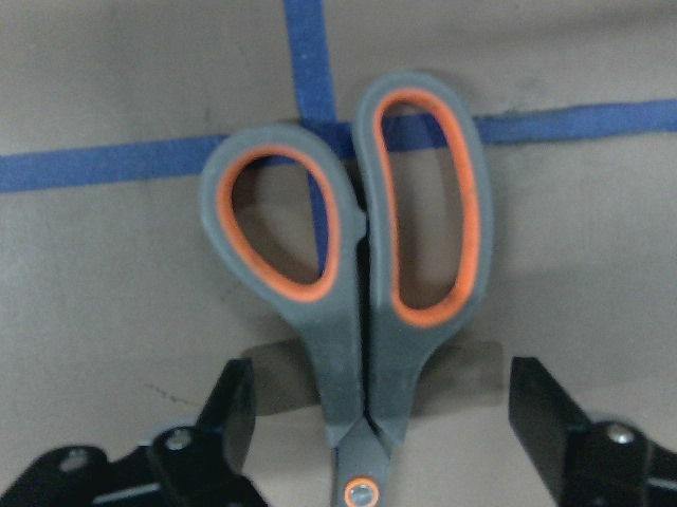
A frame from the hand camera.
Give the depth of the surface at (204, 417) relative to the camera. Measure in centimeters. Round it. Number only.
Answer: 11
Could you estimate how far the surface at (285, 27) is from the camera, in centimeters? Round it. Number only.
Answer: 13
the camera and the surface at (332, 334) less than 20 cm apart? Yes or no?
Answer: yes
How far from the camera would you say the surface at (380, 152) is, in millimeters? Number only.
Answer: 135
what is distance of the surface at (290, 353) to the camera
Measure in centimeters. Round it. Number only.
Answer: 15
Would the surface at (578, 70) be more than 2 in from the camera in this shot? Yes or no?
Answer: yes
